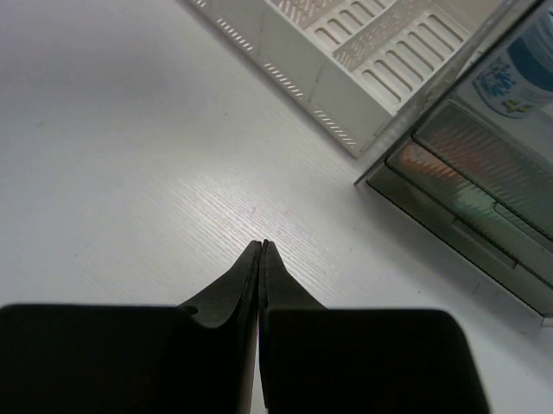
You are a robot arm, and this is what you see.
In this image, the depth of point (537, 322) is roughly 35 centimeters.
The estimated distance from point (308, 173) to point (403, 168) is 10 centimeters.
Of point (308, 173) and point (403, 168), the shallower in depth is point (403, 168).
